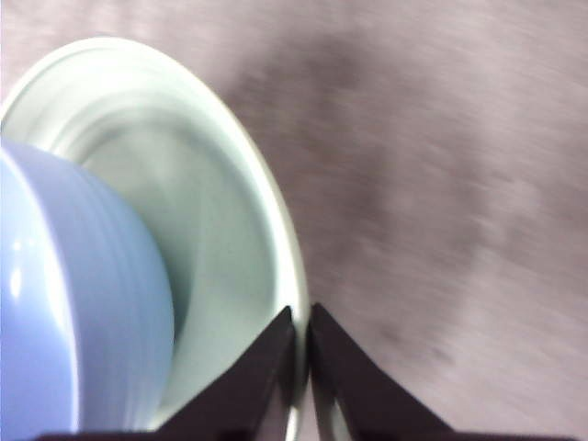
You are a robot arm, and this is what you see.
**Question:** How far is the plate near (231, 249) from me, looking through this camera, in millimetres?
**Answer:** 145

**Question:** How far does the bowl near (74, 304) lie from the point of view of this shot, in millimetres?
**Answer:** 105

**Question:** When you look at this photo, can you tell me which of the two, the spot at pixel (514, 50) or the spot at pixel (247, 113), is positioned farther away from the camera that took it?
**Answer:** spot at pixel (247, 113)

**Question:** Say which is more distant from the camera: the spot at pixel (111, 336) or the spot at pixel (520, 299).
**Answer:** spot at pixel (520, 299)

**Question:** does the spot at pixel (27, 193) sit closer to the lens than the spot at pixel (337, 319) does
**Answer:** yep

